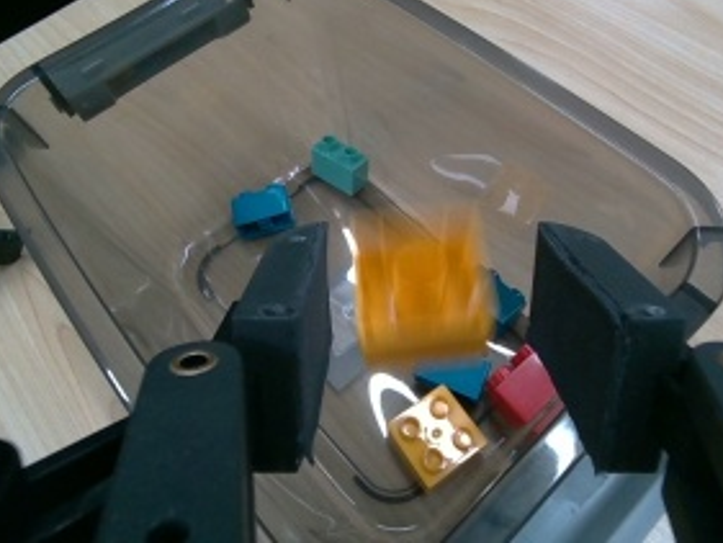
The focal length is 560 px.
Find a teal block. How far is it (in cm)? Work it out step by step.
Pixel: (340, 163)
Opposite edges: (313, 152), (366, 178)
Span in the image = √((366 − 313)² + (178 − 152)²) = 59 px
Actual span ≈ 3.4 cm
Distance from the camera = focal length × actual span / span in the image = 560 × 3.4 / 59 = 32.3 cm
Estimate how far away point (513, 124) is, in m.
0.214
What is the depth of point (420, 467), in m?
0.234
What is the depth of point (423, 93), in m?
0.249
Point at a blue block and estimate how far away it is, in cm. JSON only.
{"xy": [261, 212], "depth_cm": 30.8}
